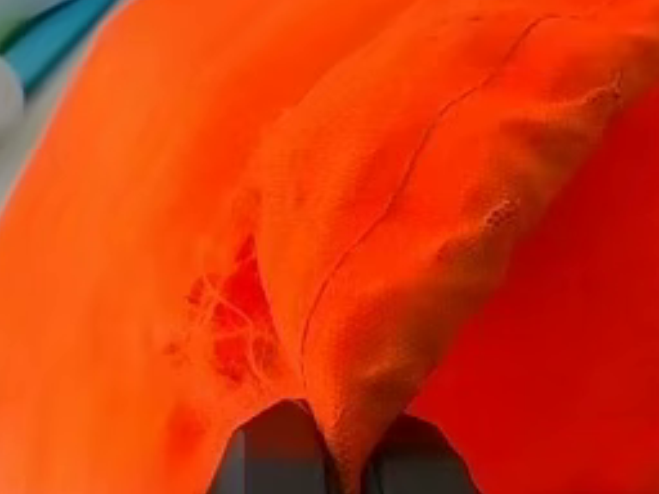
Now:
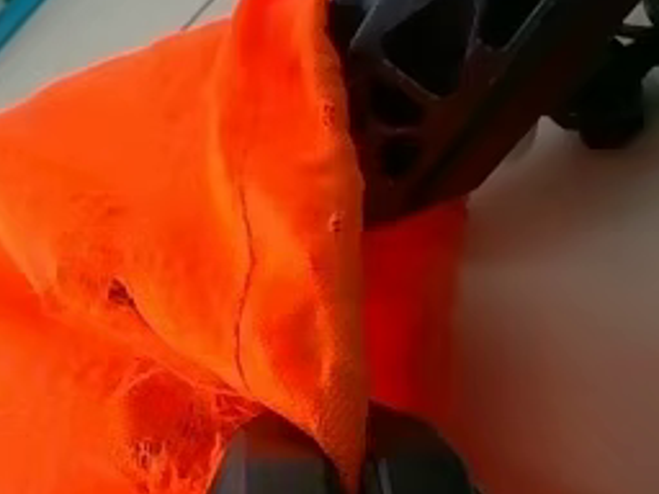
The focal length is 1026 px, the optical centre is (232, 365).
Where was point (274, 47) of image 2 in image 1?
moved
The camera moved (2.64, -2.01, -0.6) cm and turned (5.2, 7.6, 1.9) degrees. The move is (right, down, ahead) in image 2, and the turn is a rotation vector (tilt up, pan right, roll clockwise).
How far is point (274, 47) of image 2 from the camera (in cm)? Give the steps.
In image 1: it moved, so can't triangulate
Depth by eye ≈ 12.5 cm
